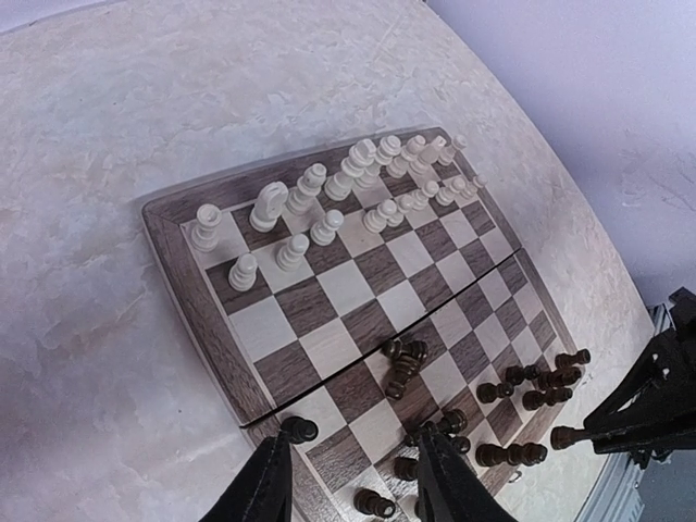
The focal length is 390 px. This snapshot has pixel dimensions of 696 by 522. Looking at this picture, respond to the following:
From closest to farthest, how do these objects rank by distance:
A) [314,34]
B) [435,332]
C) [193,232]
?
[193,232] < [435,332] < [314,34]

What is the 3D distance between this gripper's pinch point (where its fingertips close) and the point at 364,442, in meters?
0.13

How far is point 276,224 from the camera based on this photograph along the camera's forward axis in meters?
0.24

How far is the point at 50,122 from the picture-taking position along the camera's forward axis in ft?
0.72

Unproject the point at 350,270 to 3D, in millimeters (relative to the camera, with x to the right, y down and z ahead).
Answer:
(1, 6, 252)

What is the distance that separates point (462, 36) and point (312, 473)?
2.317 feet

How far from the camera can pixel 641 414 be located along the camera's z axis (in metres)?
0.16

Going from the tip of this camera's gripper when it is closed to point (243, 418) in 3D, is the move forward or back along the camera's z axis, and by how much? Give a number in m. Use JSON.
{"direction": "forward", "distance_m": 0.095}

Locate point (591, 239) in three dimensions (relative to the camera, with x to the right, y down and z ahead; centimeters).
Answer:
(34.0, -3.1, 46.7)

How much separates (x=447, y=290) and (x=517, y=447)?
12.4cm

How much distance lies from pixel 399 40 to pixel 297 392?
45.1 cm

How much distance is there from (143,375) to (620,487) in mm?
500

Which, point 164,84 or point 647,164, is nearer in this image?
point 164,84

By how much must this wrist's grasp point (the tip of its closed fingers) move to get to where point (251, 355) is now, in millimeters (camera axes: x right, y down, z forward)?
(-55, 1, 110)

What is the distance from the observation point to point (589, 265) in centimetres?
44.0

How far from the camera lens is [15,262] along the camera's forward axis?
0.18m

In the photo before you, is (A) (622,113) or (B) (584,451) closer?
(B) (584,451)

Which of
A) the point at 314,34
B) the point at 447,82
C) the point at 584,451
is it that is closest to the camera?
the point at 584,451

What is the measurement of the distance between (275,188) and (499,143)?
13.90 inches

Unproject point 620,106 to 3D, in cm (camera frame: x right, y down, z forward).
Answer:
(42.1, -24.2, 45.9)

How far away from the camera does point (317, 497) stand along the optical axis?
18.6 cm

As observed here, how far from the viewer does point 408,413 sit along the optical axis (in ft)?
0.75

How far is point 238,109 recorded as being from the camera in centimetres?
29.8

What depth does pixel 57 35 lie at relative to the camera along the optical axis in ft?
0.81

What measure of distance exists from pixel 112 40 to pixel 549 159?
567mm

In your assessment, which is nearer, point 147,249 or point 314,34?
point 147,249

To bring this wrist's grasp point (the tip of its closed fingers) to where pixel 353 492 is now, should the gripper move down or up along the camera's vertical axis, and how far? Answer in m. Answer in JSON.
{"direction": "down", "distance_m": 0.082}
